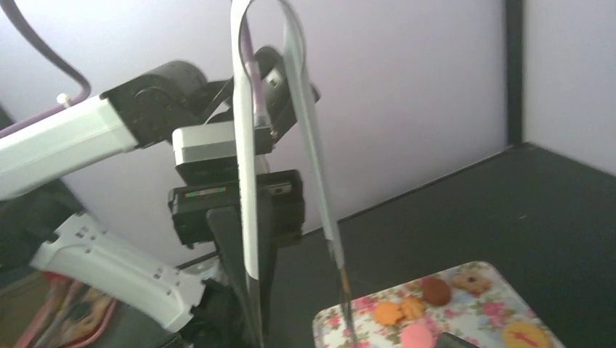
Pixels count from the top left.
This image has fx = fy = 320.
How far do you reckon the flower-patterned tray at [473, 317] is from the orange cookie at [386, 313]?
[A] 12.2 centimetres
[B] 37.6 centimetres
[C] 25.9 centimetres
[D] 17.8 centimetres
A
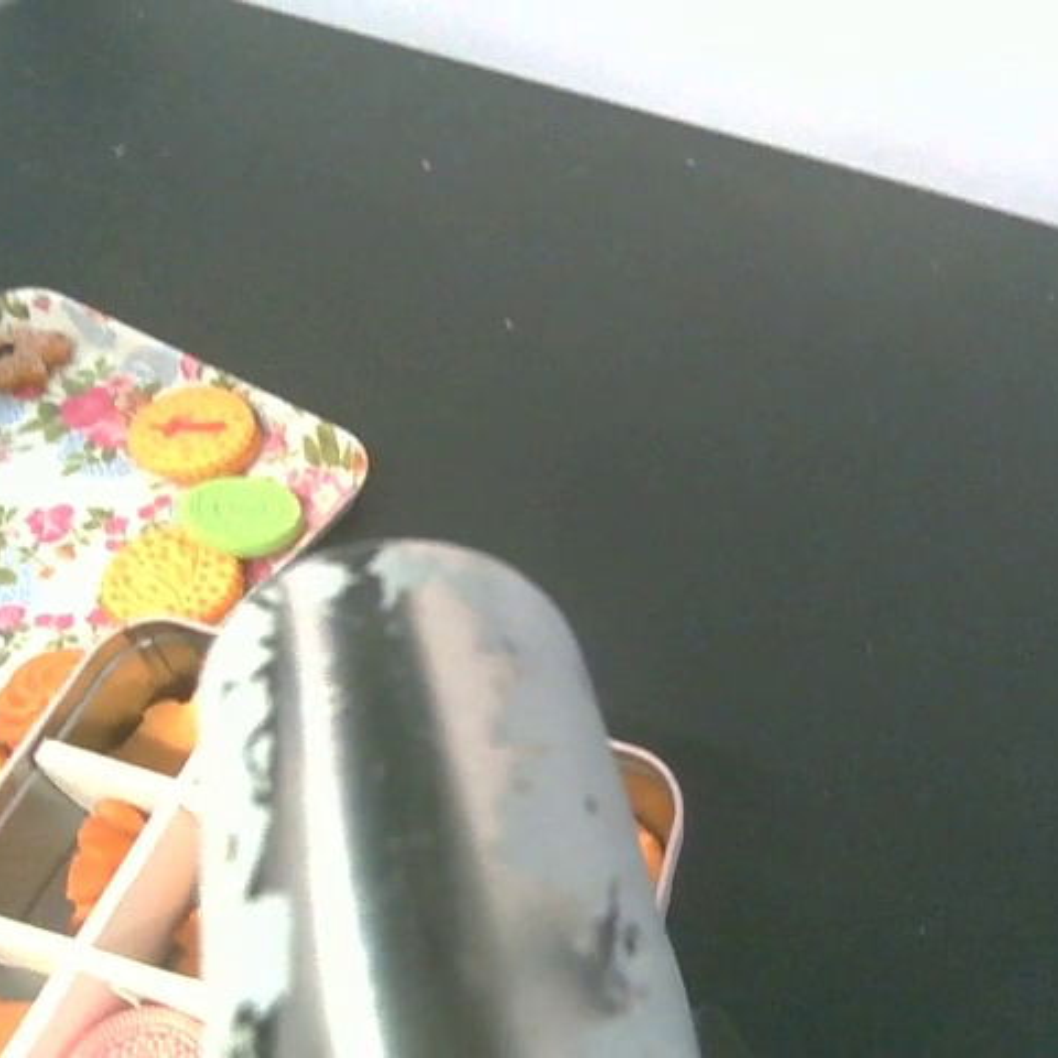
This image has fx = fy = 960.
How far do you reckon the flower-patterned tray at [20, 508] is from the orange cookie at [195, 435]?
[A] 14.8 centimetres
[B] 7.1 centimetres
B
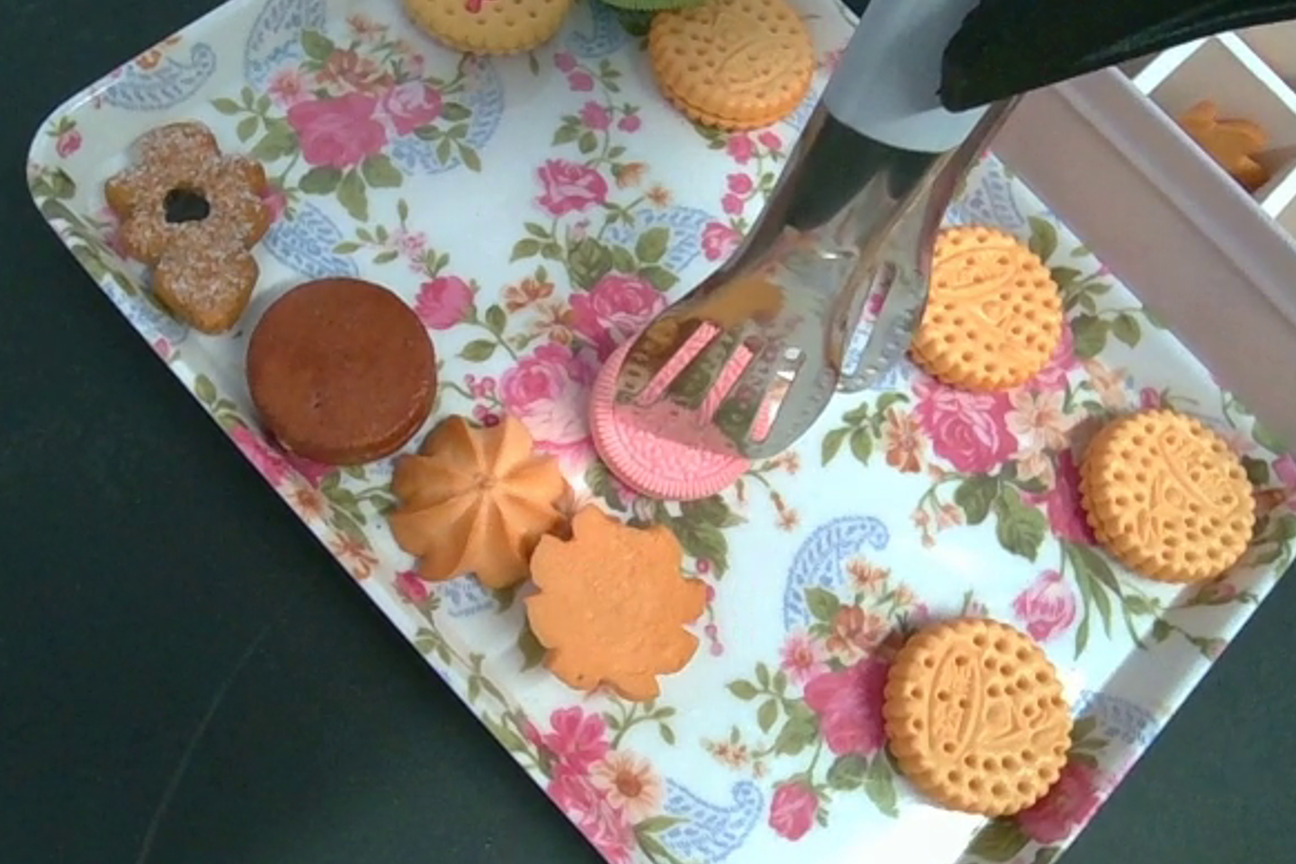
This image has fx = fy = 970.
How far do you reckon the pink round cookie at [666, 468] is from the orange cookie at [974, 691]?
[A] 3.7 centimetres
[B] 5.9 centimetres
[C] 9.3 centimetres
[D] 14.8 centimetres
C
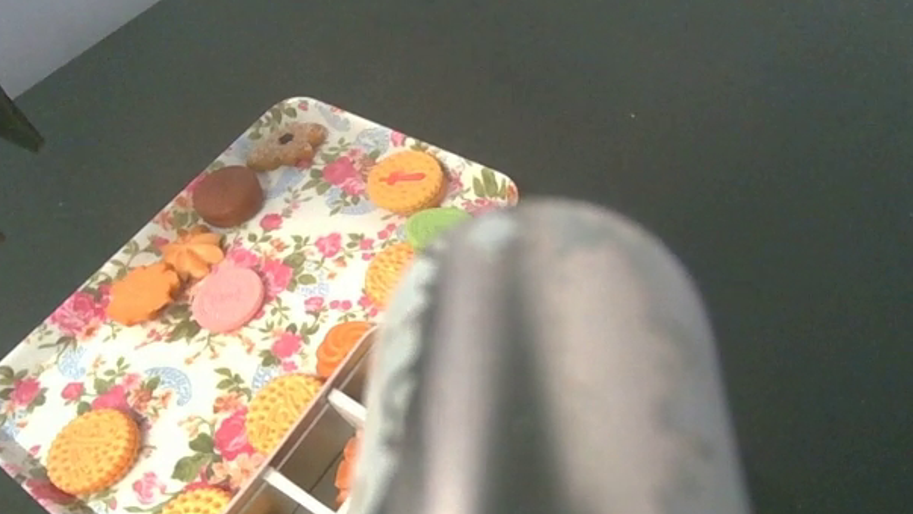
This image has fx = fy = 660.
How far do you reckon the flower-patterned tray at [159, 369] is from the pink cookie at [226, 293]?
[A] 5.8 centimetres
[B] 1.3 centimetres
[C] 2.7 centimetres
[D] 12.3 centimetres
A
